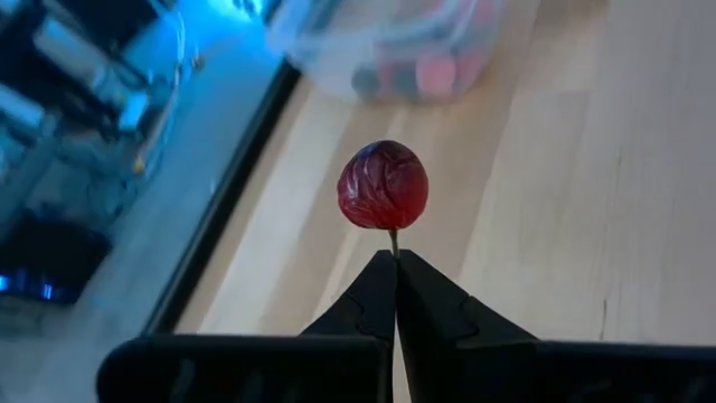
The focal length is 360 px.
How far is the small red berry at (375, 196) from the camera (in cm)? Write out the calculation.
Actual size ≈ 2.7 cm
Endpoints: (351, 221), (417, 155)
Size in the image = √((417 - 351)² + (221 - 155)²) = 93 px
Depth = focal length × actual size / size in the image = 360 × 2.7 / 93 = 10.5 cm
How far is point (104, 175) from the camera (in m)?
2.530
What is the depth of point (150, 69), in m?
3.131
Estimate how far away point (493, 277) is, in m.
0.213
